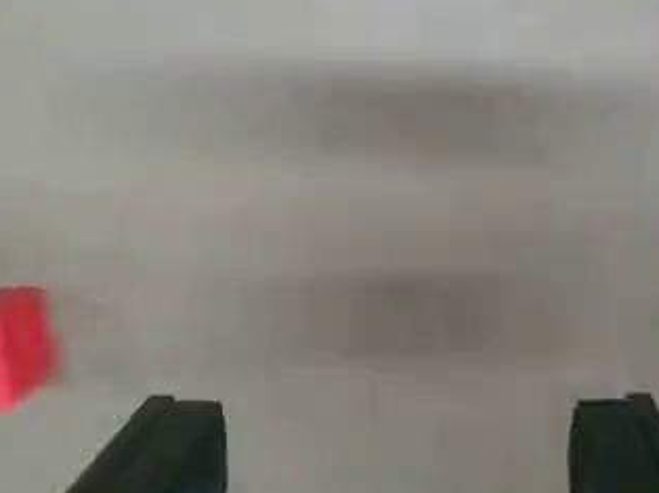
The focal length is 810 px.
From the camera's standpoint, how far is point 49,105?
31.4 cm

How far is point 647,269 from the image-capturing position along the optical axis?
11.76 inches

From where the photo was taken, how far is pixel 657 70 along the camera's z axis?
0.902ft

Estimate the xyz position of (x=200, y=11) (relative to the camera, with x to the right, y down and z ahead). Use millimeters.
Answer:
(-46, -85, 295)

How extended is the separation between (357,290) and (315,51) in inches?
3.65

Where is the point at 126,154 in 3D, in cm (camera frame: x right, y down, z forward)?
(-7.4, -3.5, 31.6)

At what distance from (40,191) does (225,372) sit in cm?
9.9

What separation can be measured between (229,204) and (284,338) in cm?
5.7

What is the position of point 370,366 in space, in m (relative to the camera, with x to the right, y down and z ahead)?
(0.017, 0.046, 0.328)

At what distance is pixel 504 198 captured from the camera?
299mm

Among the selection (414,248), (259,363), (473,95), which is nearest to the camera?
(473,95)

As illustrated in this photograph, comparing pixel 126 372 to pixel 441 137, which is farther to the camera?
pixel 126 372

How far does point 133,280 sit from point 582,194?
0.175 m

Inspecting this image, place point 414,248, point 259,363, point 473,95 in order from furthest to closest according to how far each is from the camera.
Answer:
point 259,363
point 414,248
point 473,95

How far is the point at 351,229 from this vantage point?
0.312 m

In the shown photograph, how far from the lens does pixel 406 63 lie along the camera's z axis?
0.947 ft

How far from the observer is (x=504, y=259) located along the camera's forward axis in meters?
0.306

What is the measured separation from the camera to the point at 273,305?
326mm

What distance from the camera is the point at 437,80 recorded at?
28.9 cm

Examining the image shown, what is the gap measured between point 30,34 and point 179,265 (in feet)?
0.330

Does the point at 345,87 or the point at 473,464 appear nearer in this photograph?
the point at 345,87

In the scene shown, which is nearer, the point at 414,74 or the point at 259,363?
the point at 414,74
